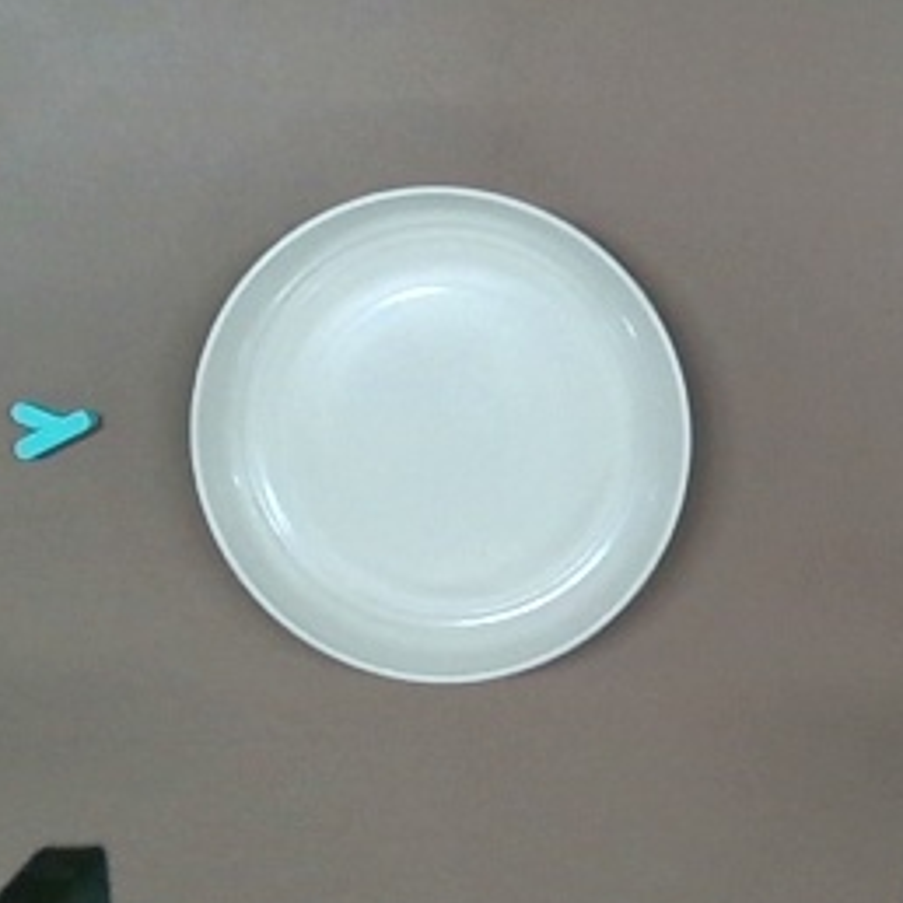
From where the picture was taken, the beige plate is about 21.8 inches away.
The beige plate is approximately 7.8 inches in width.
